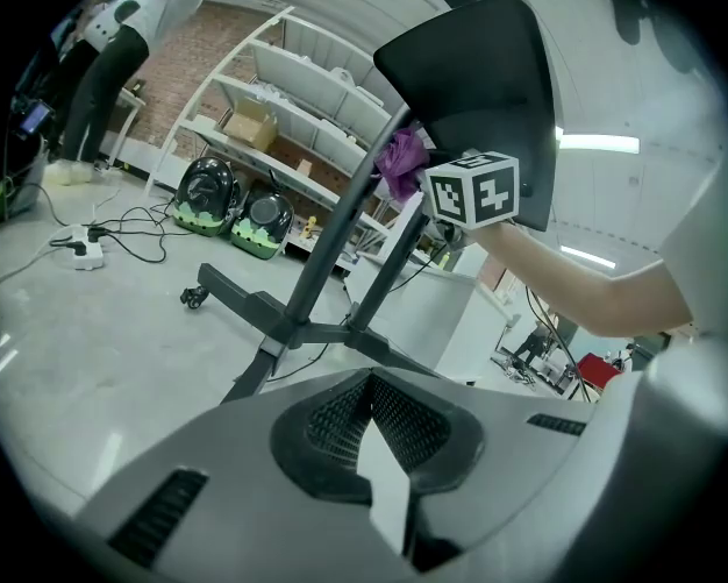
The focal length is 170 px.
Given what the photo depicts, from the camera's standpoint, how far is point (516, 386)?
1.24 m

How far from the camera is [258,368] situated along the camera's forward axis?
0.21 meters

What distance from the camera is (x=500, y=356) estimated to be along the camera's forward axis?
178.8 centimetres

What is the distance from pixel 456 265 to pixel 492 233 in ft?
6.75

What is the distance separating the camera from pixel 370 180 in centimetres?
27.4

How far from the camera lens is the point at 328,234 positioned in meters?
0.29

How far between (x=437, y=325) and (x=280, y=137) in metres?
2.13

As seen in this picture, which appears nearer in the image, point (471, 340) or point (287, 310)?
point (287, 310)

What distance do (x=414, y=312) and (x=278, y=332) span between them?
1.729 ft

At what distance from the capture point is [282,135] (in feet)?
4.29

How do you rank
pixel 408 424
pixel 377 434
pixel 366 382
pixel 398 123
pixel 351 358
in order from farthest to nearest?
1. pixel 351 358
2. pixel 377 434
3. pixel 398 123
4. pixel 366 382
5. pixel 408 424

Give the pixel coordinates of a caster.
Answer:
(195,299)

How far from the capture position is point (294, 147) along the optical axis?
141.5cm

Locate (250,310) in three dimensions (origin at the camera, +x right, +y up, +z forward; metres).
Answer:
(-0.242, -0.041, 0.339)

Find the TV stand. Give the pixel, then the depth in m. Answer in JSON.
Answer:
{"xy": [330, 253], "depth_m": 0.305}

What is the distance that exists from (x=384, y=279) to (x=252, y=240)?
849mm

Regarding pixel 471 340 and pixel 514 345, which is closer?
pixel 471 340

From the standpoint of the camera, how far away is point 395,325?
2.408ft

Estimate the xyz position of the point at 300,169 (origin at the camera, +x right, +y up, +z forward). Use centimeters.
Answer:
(-50.5, 95.8, 116.8)
